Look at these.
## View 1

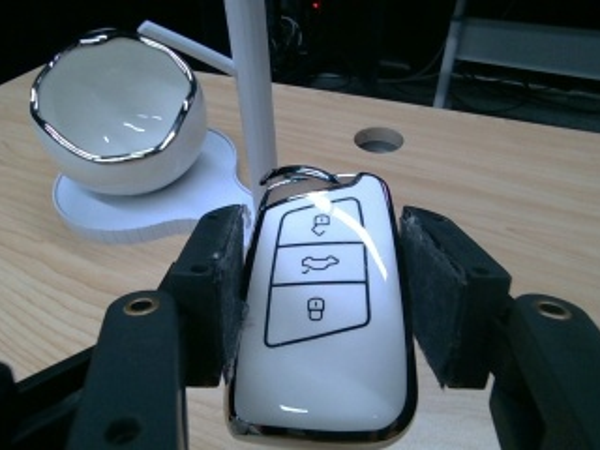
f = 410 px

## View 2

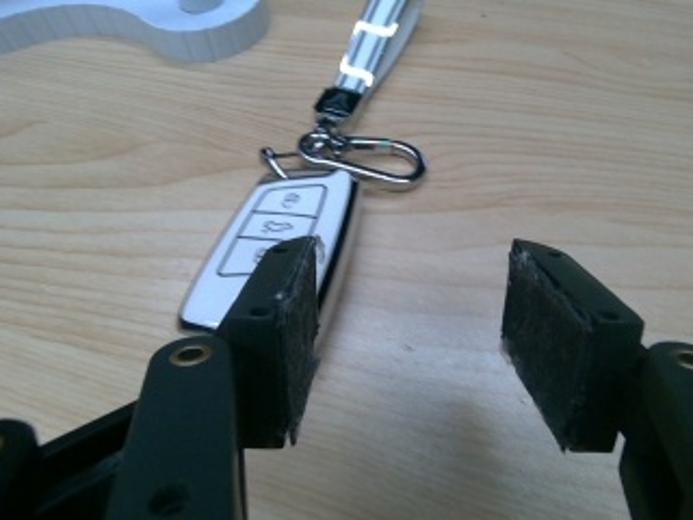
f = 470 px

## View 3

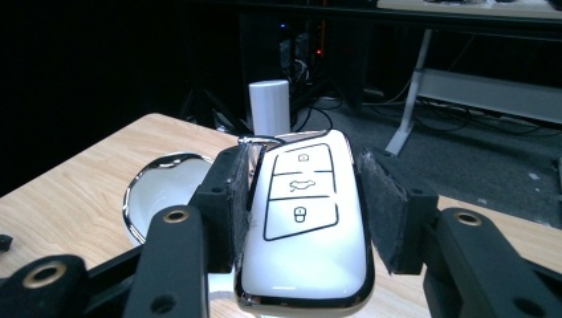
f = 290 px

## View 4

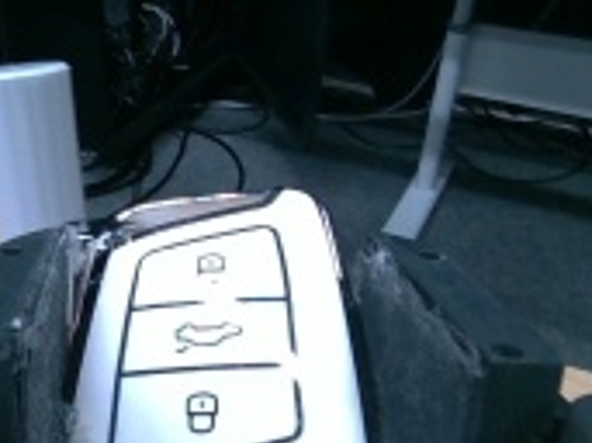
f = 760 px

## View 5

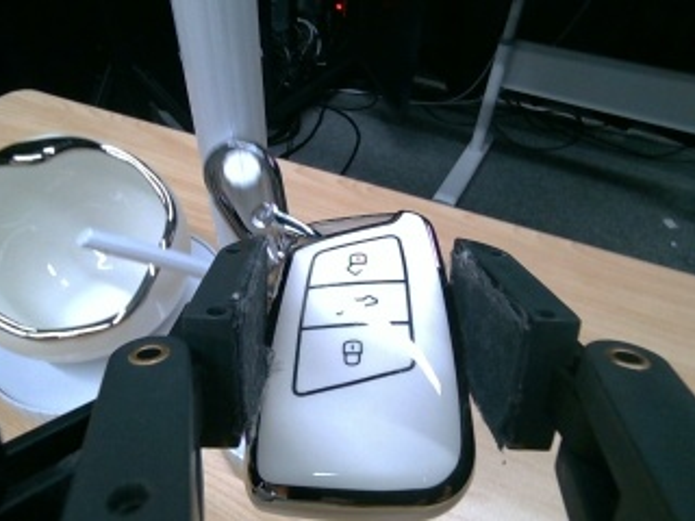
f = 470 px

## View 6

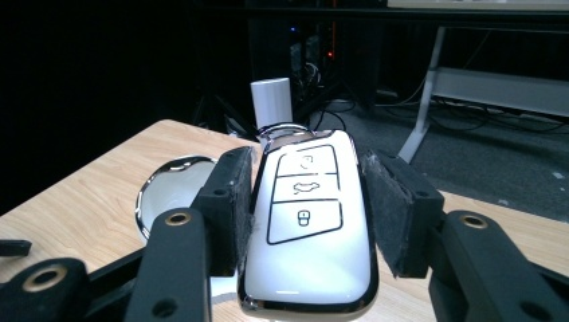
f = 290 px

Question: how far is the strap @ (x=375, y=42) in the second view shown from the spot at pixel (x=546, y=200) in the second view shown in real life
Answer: Approximately 9.6 centimetres

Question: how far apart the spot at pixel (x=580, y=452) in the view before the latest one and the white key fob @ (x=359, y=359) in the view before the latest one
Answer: Approximately 3.9 centimetres

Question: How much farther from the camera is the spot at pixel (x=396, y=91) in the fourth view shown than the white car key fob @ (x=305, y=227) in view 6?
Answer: 199.0 centimetres

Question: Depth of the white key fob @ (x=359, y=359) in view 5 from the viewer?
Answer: Approximately 9.1 centimetres

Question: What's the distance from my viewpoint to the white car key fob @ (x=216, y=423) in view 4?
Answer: Approximately 8.9 centimetres

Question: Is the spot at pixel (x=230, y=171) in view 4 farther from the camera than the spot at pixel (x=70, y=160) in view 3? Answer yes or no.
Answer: Yes

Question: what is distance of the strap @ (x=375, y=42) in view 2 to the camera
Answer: Approximately 19.3 centimetres

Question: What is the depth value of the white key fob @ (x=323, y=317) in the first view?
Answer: Approximately 8.8 centimetres

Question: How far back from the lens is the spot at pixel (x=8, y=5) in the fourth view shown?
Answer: Approximately 132.2 centimetres

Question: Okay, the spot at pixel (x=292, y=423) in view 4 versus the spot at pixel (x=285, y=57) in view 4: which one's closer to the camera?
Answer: The spot at pixel (x=292, y=423) in view 4

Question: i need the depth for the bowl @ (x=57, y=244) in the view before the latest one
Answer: Approximately 30.2 centimetres

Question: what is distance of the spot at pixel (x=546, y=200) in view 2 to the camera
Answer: Approximately 16.1 centimetres

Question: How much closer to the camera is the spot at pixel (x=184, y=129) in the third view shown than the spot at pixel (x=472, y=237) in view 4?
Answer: 105.7 centimetres

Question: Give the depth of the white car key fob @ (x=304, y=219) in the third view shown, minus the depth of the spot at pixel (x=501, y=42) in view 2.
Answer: -12.4 centimetres

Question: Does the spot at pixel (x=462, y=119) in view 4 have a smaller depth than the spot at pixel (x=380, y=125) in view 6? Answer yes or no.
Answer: No

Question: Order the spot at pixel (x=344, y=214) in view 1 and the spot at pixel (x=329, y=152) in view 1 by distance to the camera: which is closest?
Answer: The spot at pixel (x=344, y=214) in view 1

